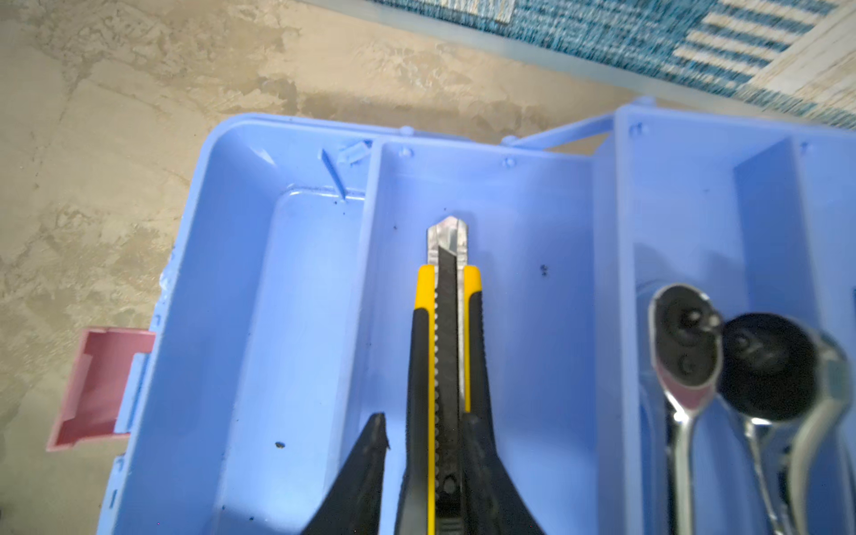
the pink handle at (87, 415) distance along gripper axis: 1.2 in.
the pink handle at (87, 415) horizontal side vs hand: Left.
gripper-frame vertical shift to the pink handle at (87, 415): 1.2 in down.
